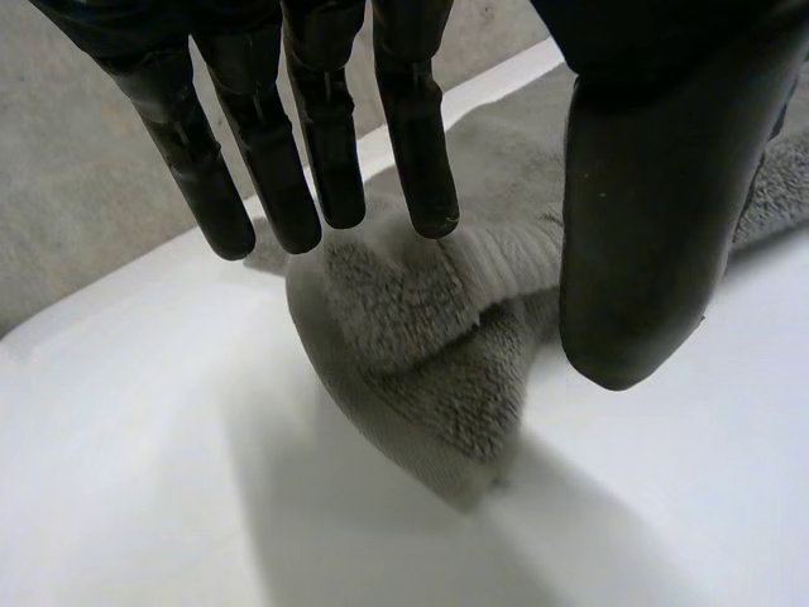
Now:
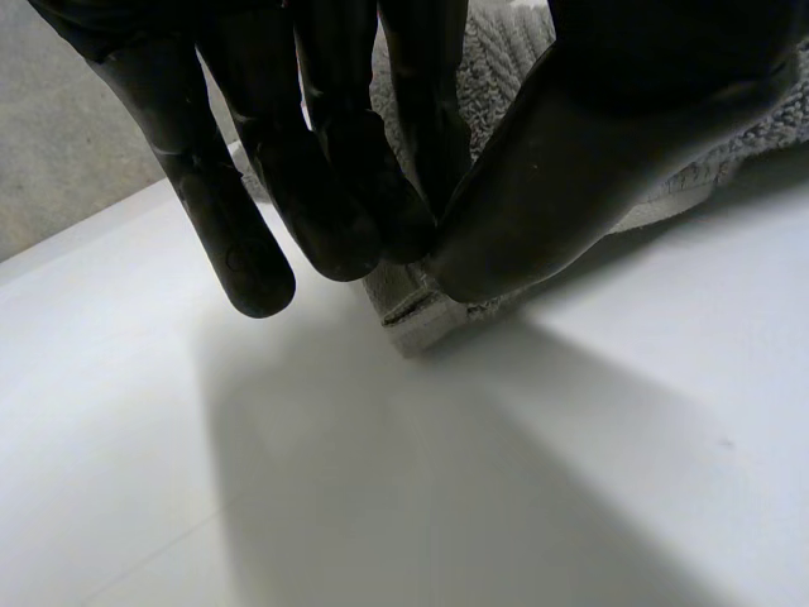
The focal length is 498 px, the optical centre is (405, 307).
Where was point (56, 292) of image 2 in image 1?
[99, 347]
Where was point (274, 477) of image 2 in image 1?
[277, 500]
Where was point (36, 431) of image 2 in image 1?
[101, 467]
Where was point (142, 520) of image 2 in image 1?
[187, 530]
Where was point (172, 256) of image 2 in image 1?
[196, 318]
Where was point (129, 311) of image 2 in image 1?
[164, 368]
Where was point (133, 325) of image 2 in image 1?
[169, 381]
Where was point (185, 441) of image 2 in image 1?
[214, 475]
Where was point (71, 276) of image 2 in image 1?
[111, 332]
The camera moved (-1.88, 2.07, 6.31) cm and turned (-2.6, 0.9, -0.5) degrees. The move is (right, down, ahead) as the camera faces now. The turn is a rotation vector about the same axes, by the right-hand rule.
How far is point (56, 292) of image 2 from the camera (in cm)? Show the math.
In image 1: (99, 347)
Lens distortion: small
With the camera's turn undone = (99, 347) rotated by (2.6, -0.9, 0.5) degrees = (89, 322)
Disparity in x = 89 - 56 = 33 px
Pixels from centre = 89 - 405 = -316 px
Depth = (focal length * move right - pixels from centre * move ahead) / disparity = (498 * (-1.88) - (-316) * 6.31) / 33 = (-936.24 - (-1993.96)) / 33 = 1057.72 / 33 = 32.1 cm
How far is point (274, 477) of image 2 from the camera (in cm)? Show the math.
In image 1: (277, 500)
Lens distortion: small
With the camera's turn undone = (277, 500) rotated by (2.6, -0.9, 0.5) degrees = (269, 474)
Disparity in x = 269 - 274 = -5 px, too small to triangulate
Depth ≈ 12.5 cm
